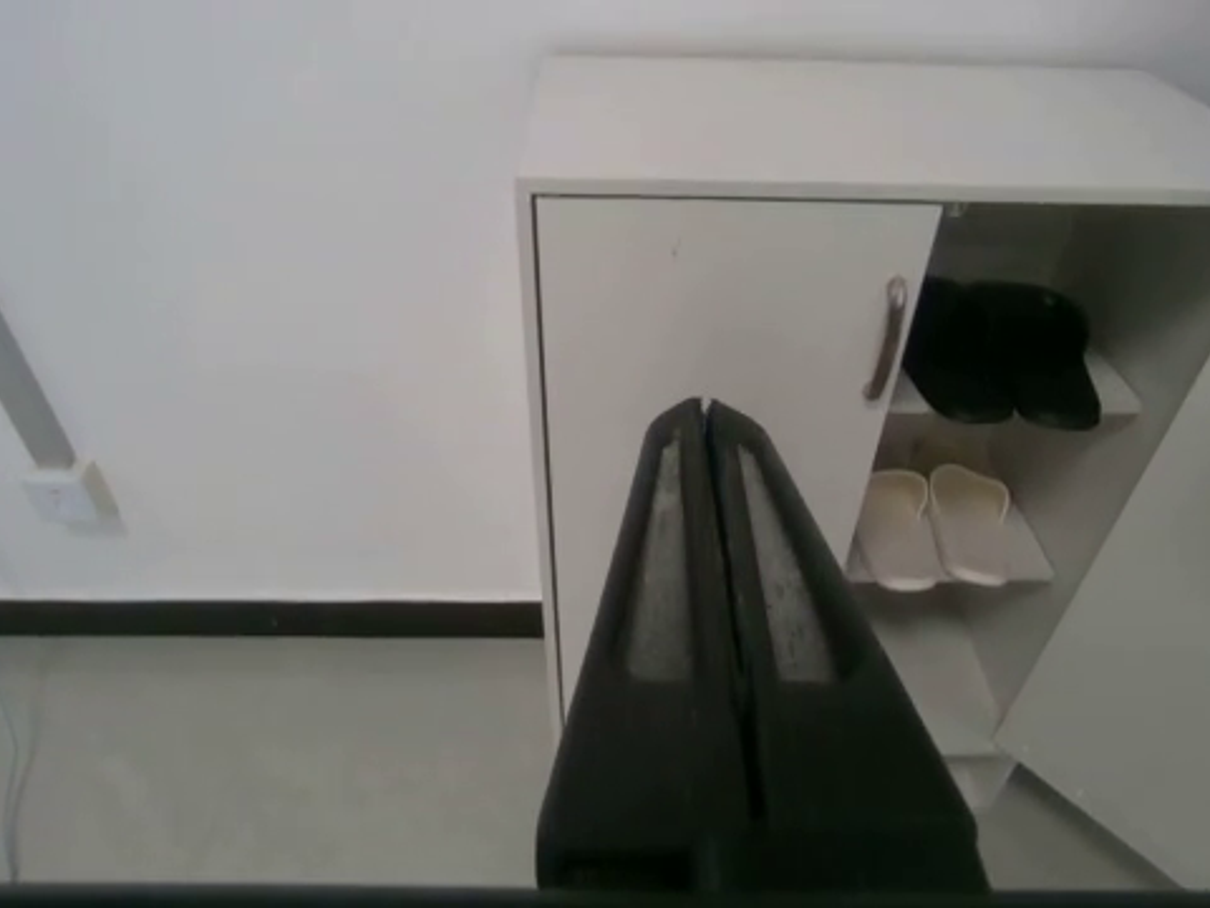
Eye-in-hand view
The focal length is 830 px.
Which side should I shove the metal handle from, left or right, so it slides out of the frame across the closer side edge?

Left

One statement says the metal handle is right of the image centre; another says it is left. Which should be rejected, the first or the second?

The second

